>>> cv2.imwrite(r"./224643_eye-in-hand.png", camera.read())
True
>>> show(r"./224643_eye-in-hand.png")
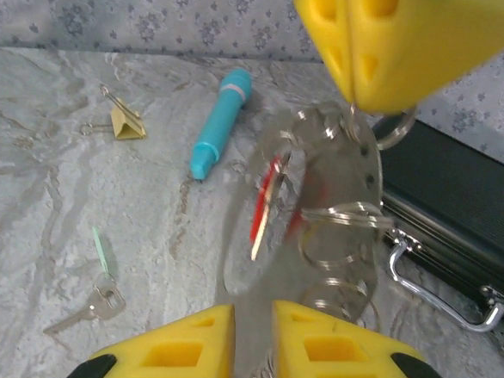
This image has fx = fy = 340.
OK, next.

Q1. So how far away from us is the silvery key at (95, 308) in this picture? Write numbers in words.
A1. ten inches

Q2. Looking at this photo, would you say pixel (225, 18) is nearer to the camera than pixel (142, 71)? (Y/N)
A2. N

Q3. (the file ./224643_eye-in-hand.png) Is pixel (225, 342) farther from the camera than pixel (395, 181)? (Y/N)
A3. N

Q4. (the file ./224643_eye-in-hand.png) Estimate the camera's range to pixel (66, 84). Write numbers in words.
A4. eighteen inches

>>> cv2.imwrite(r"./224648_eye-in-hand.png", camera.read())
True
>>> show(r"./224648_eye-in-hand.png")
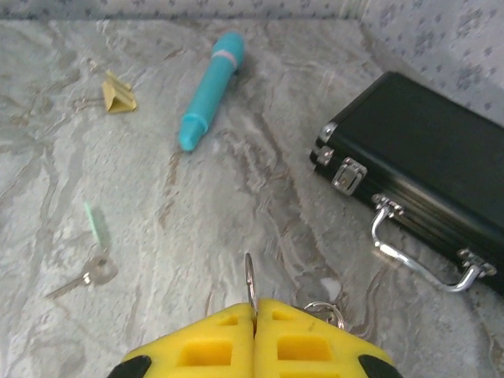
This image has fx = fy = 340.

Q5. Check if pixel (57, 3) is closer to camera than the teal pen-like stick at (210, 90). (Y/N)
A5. N

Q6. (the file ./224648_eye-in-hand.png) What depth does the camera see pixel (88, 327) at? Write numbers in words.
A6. ten inches

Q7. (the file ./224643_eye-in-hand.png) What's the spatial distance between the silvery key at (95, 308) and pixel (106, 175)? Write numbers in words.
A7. six inches

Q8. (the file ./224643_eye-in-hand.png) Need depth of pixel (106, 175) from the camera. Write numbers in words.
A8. fourteen inches

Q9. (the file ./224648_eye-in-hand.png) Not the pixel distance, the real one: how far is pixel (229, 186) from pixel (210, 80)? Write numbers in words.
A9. six inches

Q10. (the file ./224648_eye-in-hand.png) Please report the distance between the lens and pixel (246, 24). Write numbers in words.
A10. twenty-five inches

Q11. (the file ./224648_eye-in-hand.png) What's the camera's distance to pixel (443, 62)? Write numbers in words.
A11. twenty-four inches

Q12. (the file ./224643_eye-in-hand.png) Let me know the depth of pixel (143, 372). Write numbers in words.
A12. two inches

